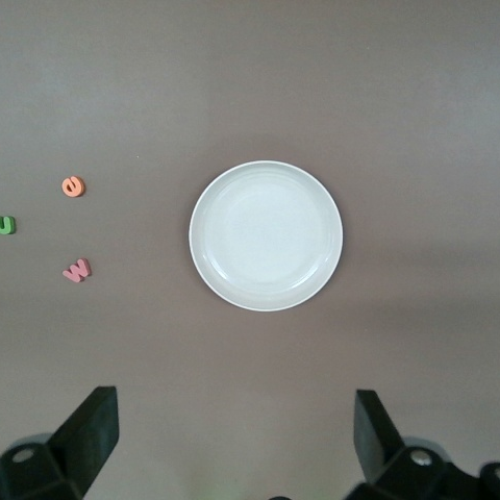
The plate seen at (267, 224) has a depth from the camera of 54 centimeters.
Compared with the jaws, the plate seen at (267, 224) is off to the right.
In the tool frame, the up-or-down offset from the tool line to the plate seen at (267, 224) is 5 centimeters up.
